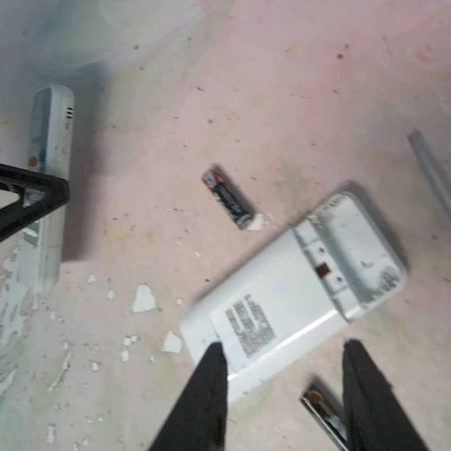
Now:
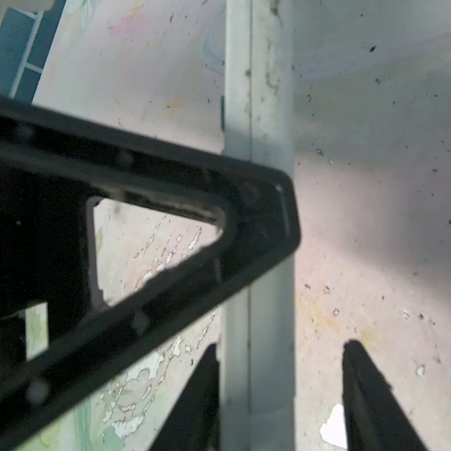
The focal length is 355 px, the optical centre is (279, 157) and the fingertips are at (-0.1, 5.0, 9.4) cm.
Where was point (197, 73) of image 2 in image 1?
[24, 90]
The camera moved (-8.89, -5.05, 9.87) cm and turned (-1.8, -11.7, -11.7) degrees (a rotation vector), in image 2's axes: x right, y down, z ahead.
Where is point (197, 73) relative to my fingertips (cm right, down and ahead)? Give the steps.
In image 1: (24, 90)
Lens distortion: small
With the camera's turn undone = (24, 90) rotated by (1.8, 11.7, 11.7) degrees = (136, 48)
Parallax in x = 136 - 197 = -61 px
Pixels from centre = 136 - 279 = -143 px
Depth = (focal length * move right - pixels from centre * move ahead) / parallax = (355 * (-8.89) - (-143) * 9.87) / (-61) = (-3155.95 - (-1411.41)) / (-61) = -1744.54 / (-61) = 28.6 cm
Right of the camera: about -6.7 cm
Down from the camera: about -6.4 cm
From the fingertips = (right, down, depth) - fingertips = (-6.7, -6.4, 28.6) - (-0.1, 5.0, 9.4) = (-6.6, -11.4, 19.2) cm
Between the fingers? no
